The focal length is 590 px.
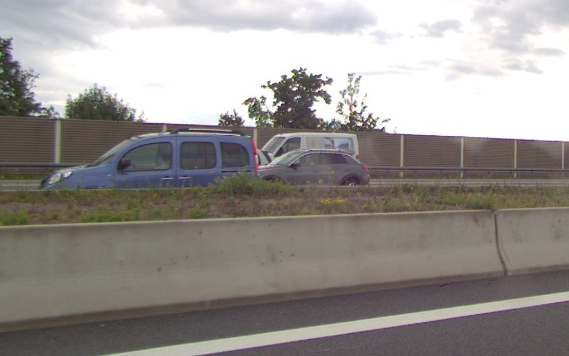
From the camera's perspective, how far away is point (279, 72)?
3972 cm

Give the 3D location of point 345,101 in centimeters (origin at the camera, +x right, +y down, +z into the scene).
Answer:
(462, -551, 4394)

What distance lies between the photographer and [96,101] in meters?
34.0

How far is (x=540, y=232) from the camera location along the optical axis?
25.4 ft

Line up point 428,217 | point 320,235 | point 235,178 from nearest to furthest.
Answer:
1. point 320,235
2. point 428,217
3. point 235,178

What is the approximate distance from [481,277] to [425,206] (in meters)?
1.40

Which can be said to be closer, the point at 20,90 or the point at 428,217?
the point at 428,217

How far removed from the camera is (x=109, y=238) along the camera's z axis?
5786 millimetres

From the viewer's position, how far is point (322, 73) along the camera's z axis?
43350 millimetres

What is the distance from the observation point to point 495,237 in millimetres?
7410

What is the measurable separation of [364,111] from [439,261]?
37.5 m

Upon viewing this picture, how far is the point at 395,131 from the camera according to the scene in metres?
38.3

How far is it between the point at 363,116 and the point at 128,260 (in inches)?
1453

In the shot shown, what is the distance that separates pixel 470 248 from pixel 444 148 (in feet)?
111

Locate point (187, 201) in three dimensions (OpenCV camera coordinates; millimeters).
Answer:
(-1250, 300, 8308)

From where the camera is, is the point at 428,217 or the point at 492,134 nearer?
the point at 428,217

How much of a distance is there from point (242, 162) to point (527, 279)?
543 cm

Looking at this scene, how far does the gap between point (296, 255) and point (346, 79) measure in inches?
1536

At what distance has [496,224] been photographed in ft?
24.4

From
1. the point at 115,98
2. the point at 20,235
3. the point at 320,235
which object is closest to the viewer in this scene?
the point at 20,235

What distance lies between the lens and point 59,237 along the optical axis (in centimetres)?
563

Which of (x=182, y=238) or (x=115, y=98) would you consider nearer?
(x=182, y=238)

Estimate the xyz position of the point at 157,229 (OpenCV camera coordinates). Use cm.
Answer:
(-117, 47, 594)
